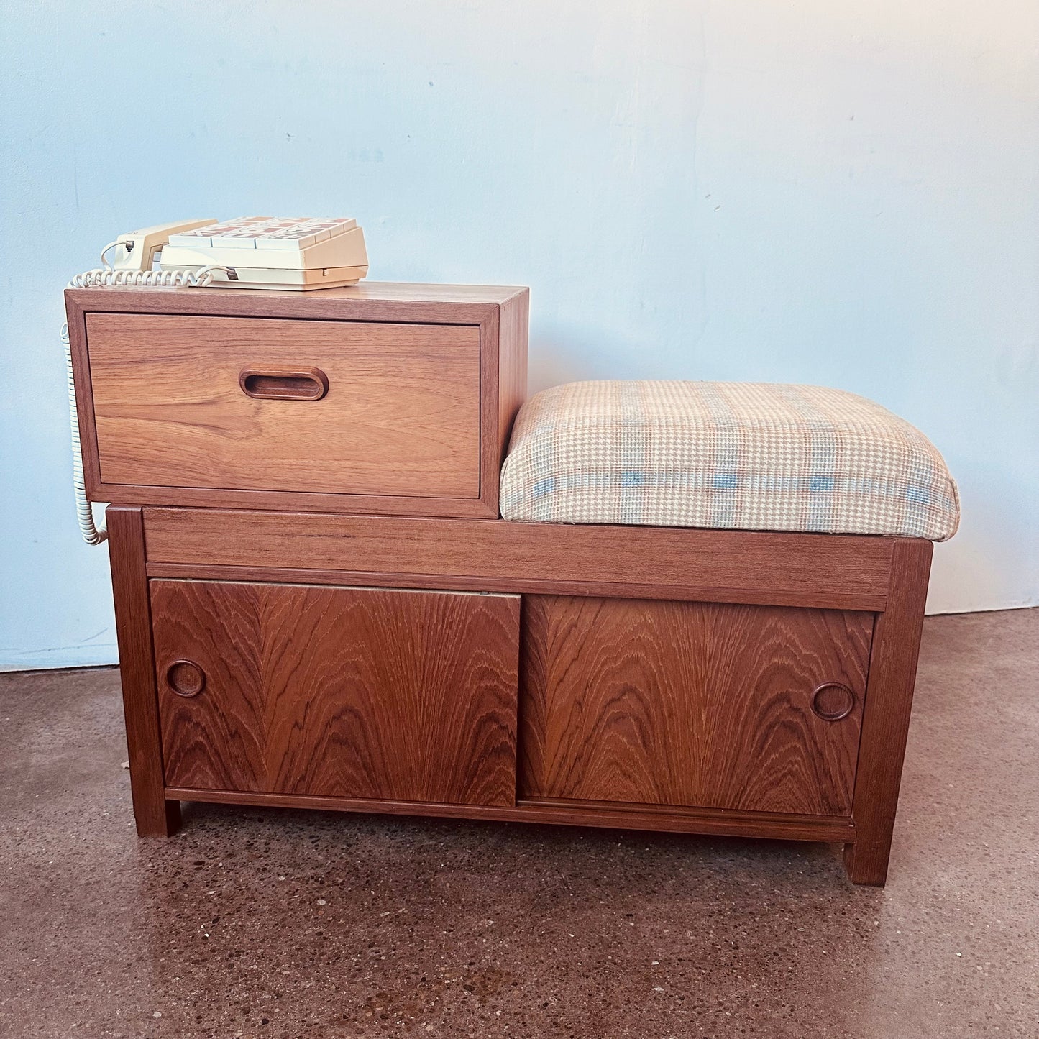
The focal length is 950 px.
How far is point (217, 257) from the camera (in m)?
1.05
